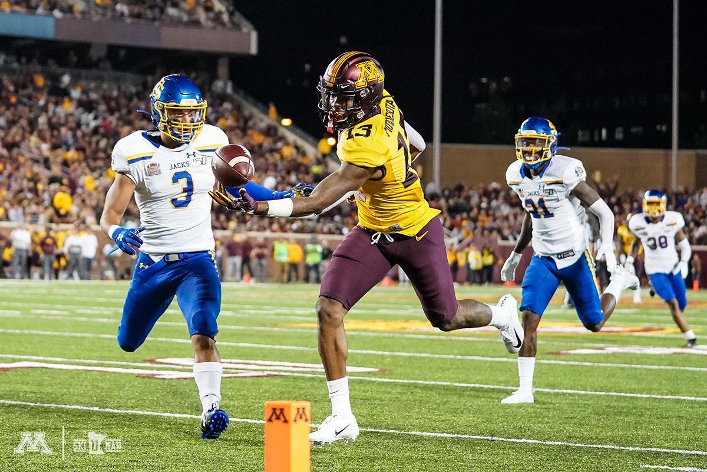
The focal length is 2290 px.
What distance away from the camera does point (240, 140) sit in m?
63.8

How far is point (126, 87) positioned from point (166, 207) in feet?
184

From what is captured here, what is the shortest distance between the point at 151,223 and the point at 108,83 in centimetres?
5635

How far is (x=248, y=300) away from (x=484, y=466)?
2987 centimetres

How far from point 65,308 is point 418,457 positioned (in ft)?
75.7

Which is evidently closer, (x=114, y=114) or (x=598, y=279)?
(x=598, y=279)

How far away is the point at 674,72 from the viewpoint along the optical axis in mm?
62969

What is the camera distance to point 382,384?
16.0 metres

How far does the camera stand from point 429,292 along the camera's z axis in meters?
11.8

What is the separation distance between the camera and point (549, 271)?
51.3ft

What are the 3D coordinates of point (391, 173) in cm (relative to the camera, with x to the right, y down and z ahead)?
(18, -30, 1105)

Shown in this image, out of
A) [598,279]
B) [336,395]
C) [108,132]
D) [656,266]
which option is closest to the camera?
[336,395]

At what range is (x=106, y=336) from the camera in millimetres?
24062

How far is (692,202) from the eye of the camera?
64.7 metres

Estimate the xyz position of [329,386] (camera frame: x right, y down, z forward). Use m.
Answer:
(-0.12, 0.71, 10.90)

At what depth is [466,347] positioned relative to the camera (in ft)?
74.6

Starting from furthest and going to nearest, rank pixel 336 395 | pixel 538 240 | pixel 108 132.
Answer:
pixel 108 132
pixel 538 240
pixel 336 395

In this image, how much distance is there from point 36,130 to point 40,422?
4665 cm

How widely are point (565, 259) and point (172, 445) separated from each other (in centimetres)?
555

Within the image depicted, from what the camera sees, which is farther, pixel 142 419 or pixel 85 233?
pixel 85 233

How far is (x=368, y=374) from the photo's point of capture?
1733cm

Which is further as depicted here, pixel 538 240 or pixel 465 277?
pixel 465 277

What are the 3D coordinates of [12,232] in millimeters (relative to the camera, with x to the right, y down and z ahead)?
(-7634, -86, 51375)
